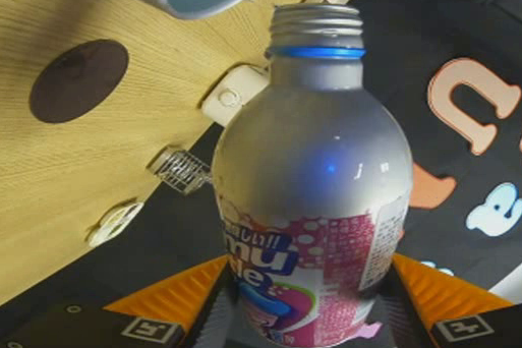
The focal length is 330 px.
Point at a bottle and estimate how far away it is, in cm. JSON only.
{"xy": [311, 172], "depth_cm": 8.7}
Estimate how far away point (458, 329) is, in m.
0.068
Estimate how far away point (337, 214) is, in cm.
8.9
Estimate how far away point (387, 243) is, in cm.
10.4
